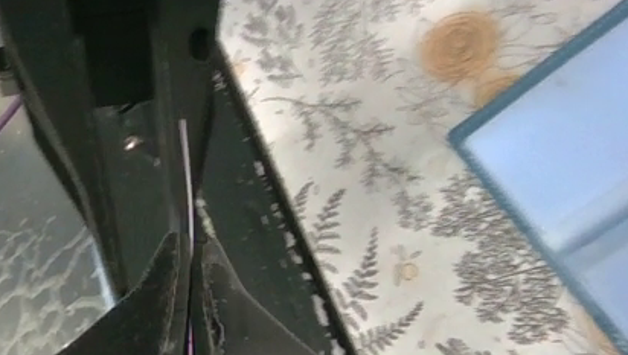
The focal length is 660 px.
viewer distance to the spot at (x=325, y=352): 319 millimeters.
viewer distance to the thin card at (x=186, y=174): 192 millimeters.
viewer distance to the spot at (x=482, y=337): 290 millimeters.
